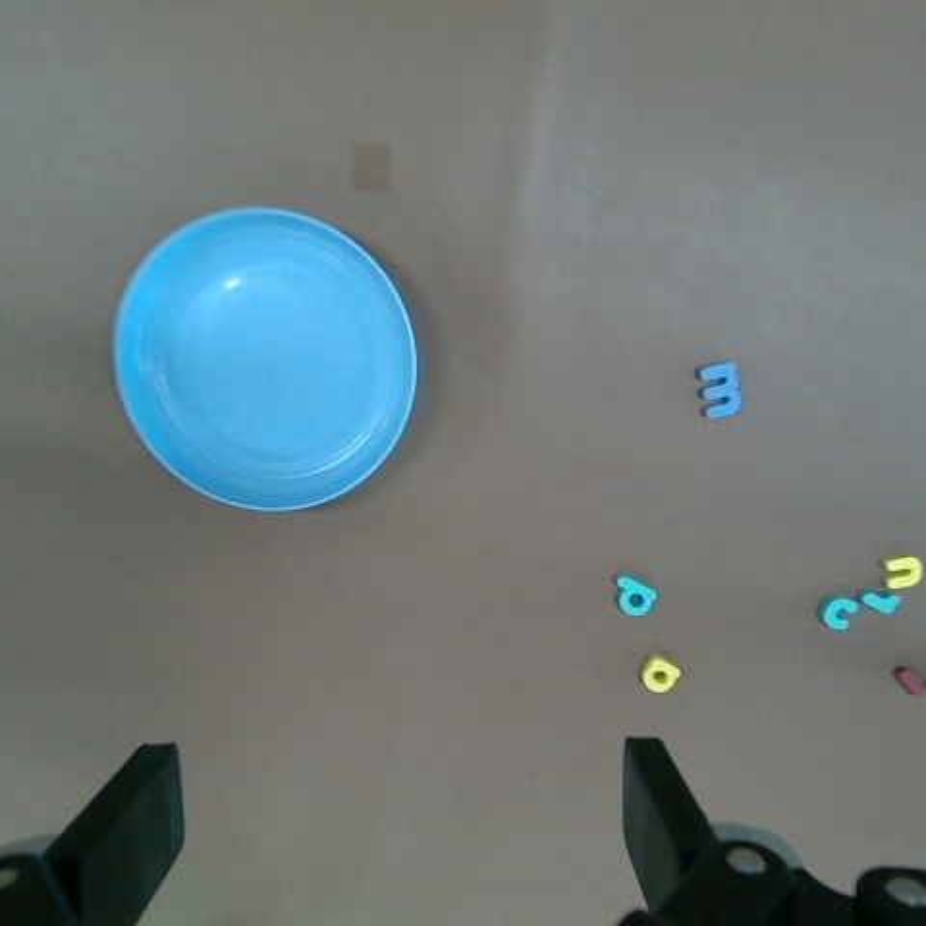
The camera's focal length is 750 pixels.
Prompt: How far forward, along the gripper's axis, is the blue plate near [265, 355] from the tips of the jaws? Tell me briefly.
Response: 355 mm in the pointing direction.

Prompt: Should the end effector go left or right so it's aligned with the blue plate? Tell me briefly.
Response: Left, as far as I can tell.

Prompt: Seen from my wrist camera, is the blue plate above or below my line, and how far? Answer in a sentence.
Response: Move 110 mm up.

